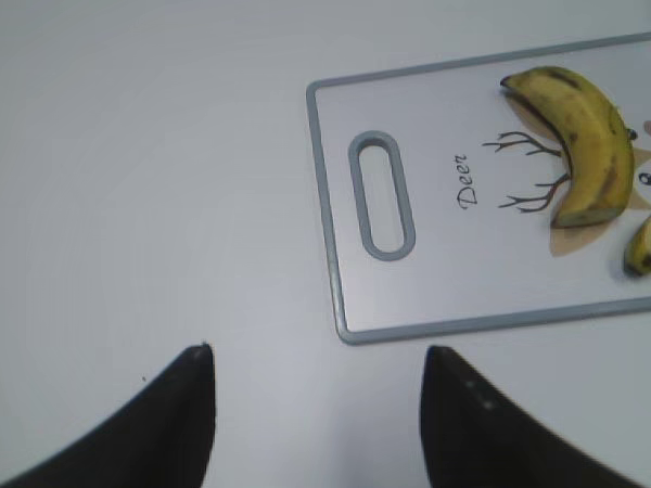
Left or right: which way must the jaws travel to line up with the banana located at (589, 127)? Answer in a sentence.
To bring the tool in line with the banana located at (589, 127), nudge it right.

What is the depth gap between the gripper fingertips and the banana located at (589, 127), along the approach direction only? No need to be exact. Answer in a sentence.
The approach-axis offset between the TCP and the banana located at (589, 127) is 276 millimeters.

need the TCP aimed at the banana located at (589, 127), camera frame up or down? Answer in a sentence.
In the camera picture, the jaws need to travel toward the banana located at (589, 127) by going up.

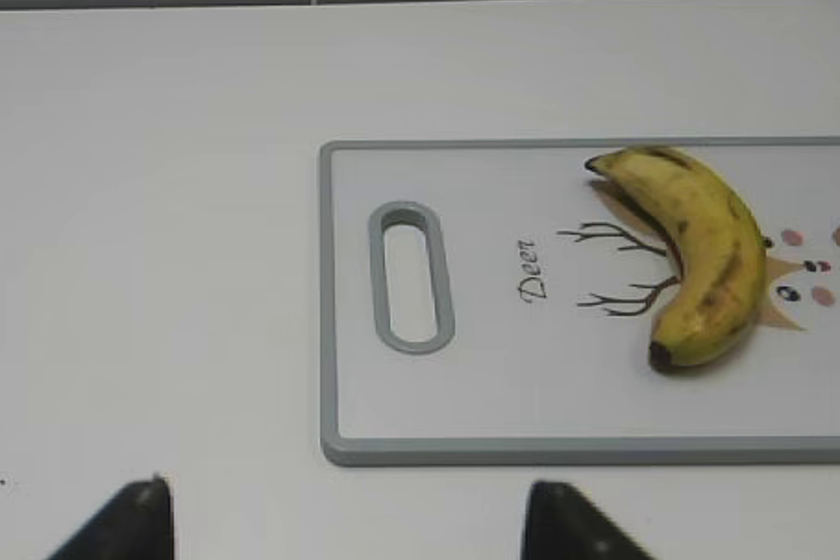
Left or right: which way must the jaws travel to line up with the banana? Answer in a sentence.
To bring the tool in line with the banana, nudge it right.

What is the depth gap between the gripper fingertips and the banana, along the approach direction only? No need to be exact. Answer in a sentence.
The approach-axis offset between the TCP and the banana is 329 millimeters.

